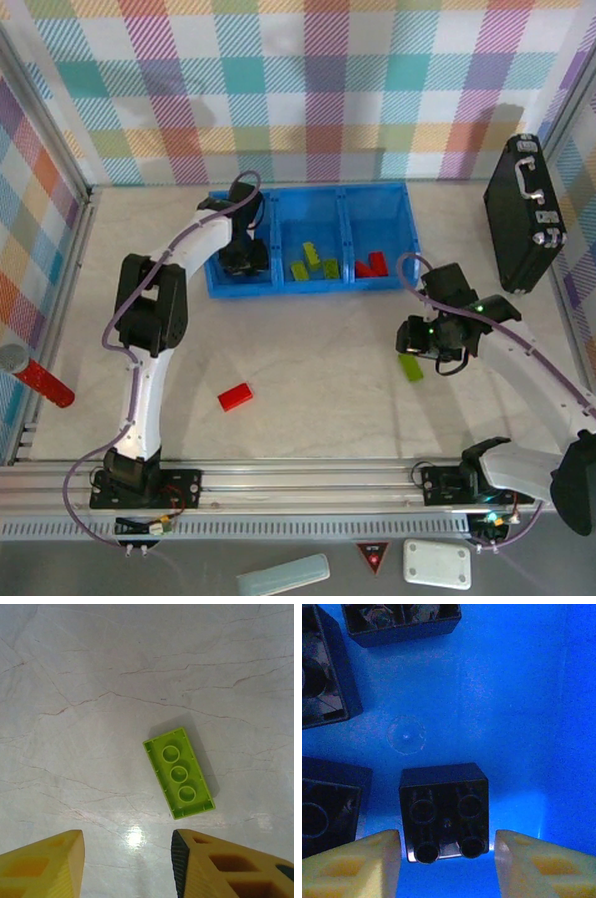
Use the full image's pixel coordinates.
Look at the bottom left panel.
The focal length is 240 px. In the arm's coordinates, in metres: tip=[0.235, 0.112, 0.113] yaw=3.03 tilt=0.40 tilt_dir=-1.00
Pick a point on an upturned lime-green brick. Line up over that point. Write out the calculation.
Upturned lime-green brick: at (179, 772)
Where the gripper would land: (158, 780)
Gap right in the picture ≈ 0.015 m
Gap up in the picture ≈ 0.006 m
Picture right, in the arm's axes = (cos(yaw), sin(yaw)) = (cos(3.03), sin(3.03)) = (-0.994, 0.111)
Picture up, in the arm's axes = (-sin(yaw), cos(yaw)) = (-0.111, -0.994)
Move = gap right * picture right + gap up * picture up = 0.015 * (-0.994, 0.111) + 0.006 * (-0.111, -0.994) = (-0.016, -0.004) m
New position = tip + move = (0.235, 0.112) + (-0.016, -0.004) = (0.219, 0.108) m
Length of the move = sqrt((-0.016)^2 + (-0.004)^2) = 0.016 m
Already lined up (within 0.02 m)? 0.016 < 0.02, so yes
